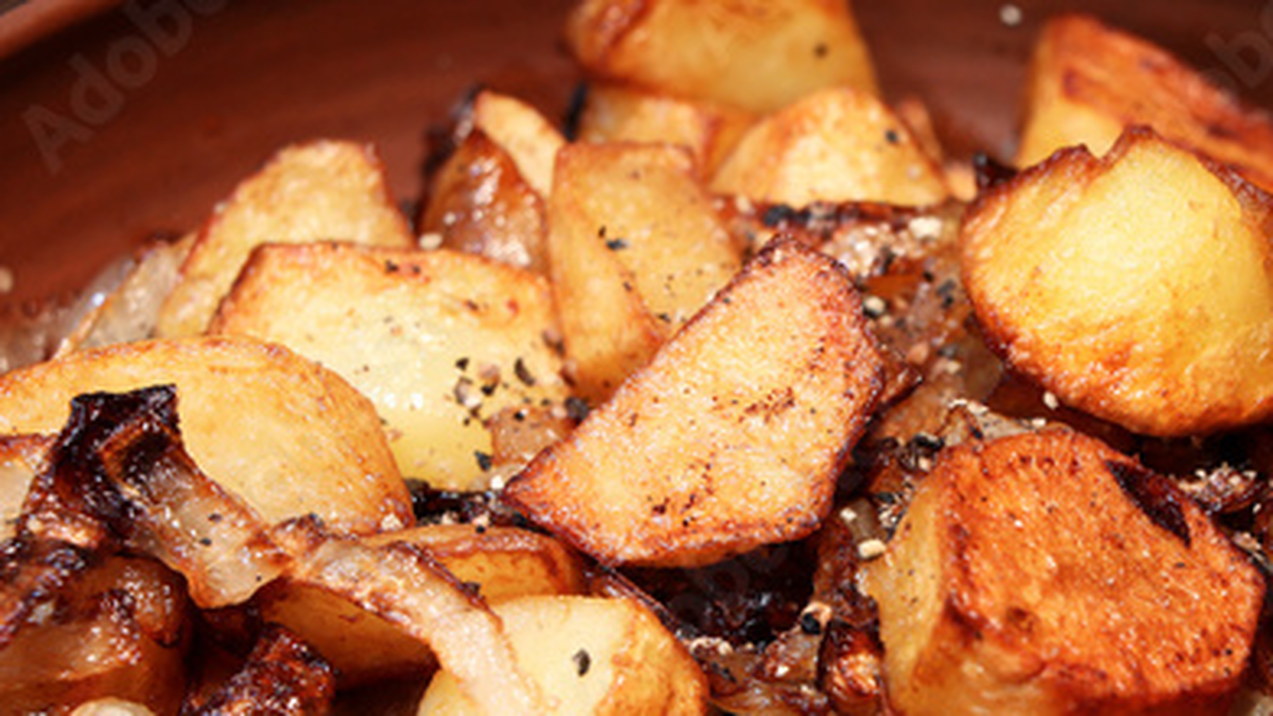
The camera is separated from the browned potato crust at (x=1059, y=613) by 21.8 centimetres.
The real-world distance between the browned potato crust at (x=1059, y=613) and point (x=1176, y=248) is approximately 5.3 centimetres.
